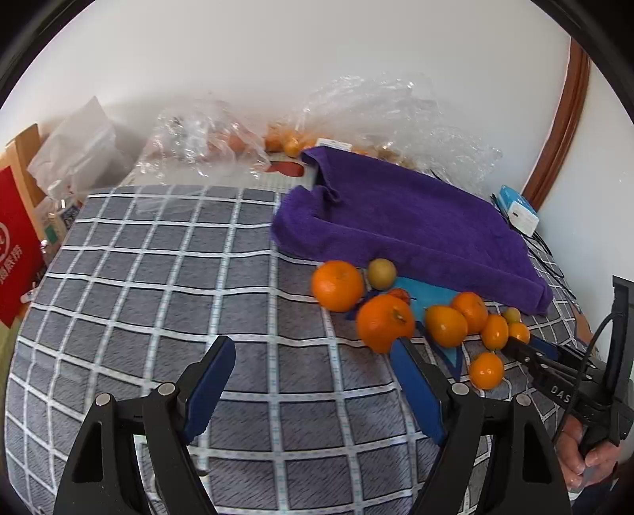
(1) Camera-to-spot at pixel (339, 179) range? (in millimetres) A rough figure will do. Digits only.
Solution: 320
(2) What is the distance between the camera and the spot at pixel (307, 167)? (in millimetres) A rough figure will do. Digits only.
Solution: 349
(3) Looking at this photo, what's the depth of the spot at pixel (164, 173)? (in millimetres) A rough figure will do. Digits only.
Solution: 237
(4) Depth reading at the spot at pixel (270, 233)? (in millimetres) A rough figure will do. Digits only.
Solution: 219
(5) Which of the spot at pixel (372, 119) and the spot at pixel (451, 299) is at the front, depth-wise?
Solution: spot at pixel (451, 299)
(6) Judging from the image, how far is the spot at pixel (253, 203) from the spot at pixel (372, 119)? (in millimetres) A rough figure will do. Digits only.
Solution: 296
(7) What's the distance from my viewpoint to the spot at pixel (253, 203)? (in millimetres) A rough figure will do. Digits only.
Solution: 249
